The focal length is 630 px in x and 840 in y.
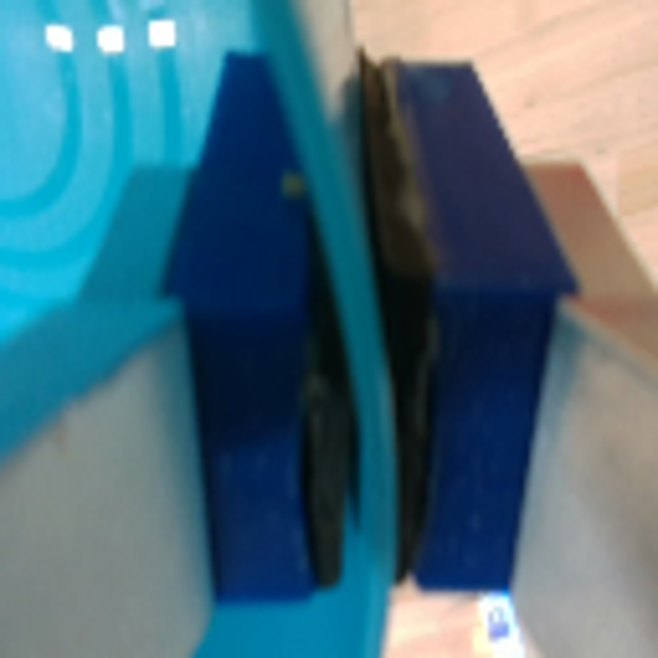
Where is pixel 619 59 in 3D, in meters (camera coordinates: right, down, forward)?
(0.172, -0.120, 0.381)

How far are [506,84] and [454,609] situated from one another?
26.3cm

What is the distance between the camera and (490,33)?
0.376m

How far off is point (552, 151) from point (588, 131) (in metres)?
0.023

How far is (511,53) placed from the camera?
1.252 feet

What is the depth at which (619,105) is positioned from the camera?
1.288ft

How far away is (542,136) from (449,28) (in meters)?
0.081

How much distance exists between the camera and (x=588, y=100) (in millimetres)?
393

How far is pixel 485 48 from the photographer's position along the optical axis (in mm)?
380

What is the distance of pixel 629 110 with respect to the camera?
39.4 cm

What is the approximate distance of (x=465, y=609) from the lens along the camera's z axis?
0.441 meters

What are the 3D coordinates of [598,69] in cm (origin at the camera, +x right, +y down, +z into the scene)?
(16.1, -11.6, 38.4)

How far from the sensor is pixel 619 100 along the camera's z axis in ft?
1.285

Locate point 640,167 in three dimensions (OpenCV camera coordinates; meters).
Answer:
(0.198, -0.077, 0.408)

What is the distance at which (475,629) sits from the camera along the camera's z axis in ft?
1.475
